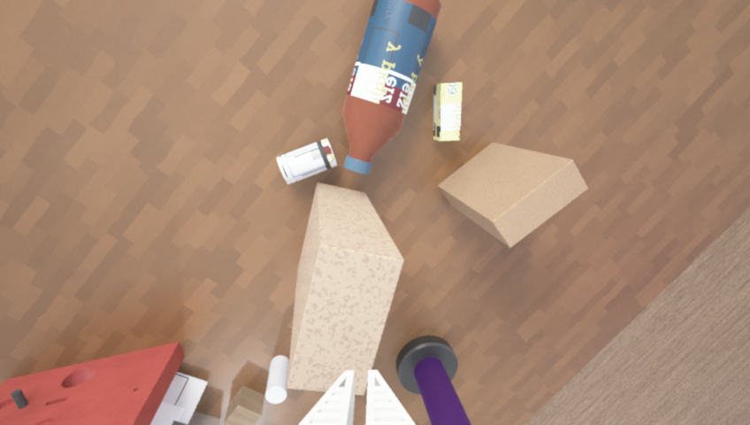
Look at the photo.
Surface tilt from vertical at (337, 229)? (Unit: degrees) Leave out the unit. 0
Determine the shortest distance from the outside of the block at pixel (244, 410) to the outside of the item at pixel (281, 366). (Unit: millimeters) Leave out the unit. 43
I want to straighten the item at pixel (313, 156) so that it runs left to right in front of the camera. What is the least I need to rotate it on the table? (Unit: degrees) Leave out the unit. 20
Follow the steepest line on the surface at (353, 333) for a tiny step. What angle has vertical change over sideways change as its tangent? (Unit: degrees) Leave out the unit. 0
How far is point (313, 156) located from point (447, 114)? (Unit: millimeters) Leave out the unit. 160
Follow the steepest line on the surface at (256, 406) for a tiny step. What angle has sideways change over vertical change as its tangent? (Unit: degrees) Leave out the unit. 1
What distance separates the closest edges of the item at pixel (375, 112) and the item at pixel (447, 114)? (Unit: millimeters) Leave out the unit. 30
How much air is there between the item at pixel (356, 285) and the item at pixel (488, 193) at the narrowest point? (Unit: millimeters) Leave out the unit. 95
